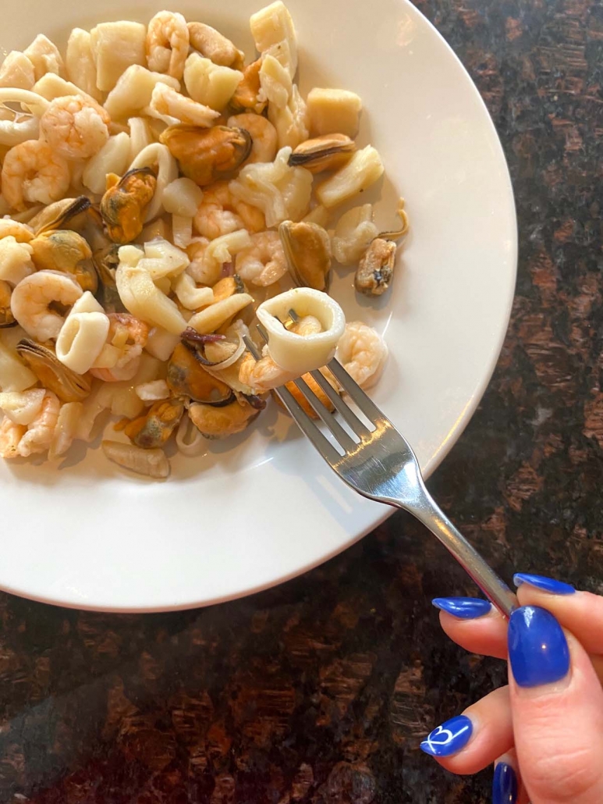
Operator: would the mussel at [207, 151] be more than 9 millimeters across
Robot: yes
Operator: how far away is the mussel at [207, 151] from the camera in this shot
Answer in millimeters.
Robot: Somewhere near 273 millimeters.
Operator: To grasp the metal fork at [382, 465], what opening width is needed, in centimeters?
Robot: Just about 2.0 centimeters.
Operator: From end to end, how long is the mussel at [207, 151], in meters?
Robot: 0.029 meters or so.
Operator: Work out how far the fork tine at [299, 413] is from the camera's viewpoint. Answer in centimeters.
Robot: Close to 25.2 centimeters.
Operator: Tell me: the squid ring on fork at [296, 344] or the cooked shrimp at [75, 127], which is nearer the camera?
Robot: That's the squid ring on fork.
